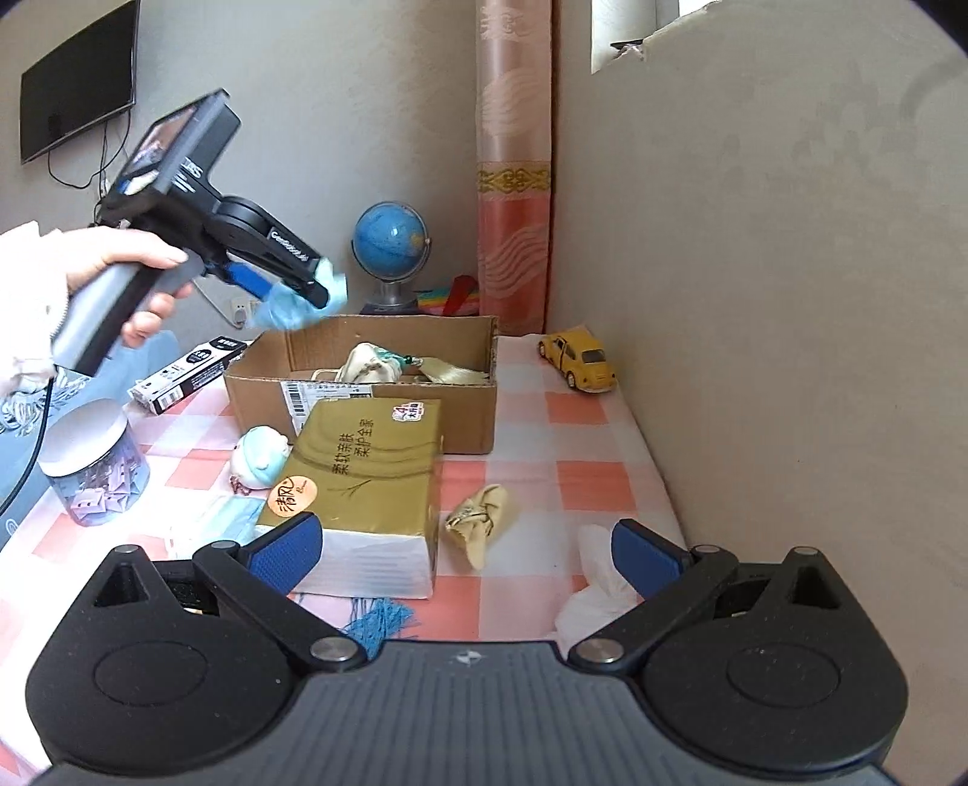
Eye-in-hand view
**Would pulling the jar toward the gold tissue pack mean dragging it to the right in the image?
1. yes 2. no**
1

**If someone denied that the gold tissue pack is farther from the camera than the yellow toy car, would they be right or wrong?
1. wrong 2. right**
2

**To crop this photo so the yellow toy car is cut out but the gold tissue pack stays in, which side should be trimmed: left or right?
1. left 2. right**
2

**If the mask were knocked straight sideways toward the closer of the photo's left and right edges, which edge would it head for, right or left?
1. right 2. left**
2

